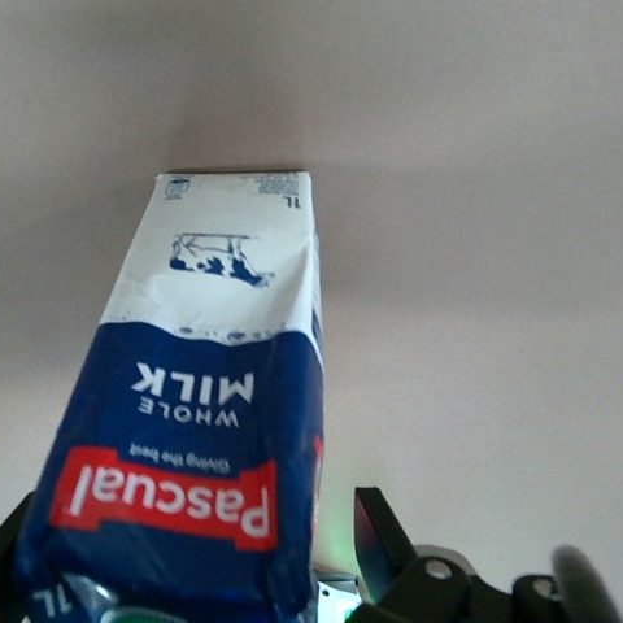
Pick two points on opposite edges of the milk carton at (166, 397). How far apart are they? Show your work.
Actual size: about 7.2 cm
Edges: (70, 397), (322, 397)
Size in the image = 322 - 70 = 252 px
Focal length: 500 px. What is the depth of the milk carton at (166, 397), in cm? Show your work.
Depth = focal length * actual size / size in the image = 500 * 7.2 / 252 = 14.3 cm
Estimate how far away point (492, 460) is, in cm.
37.2
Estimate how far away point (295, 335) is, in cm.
15.6
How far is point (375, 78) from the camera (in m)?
0.211
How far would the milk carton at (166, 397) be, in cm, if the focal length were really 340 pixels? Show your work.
Depth = focal length * actual size / size in the image = 340 * 7.2 / 252 = 9.7 cm
